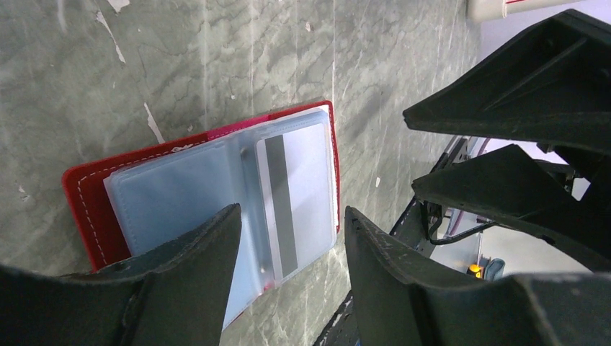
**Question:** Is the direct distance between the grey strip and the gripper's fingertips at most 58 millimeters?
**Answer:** yes

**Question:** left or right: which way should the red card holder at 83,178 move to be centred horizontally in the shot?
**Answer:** right

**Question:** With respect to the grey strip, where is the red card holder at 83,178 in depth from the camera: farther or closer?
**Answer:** closer

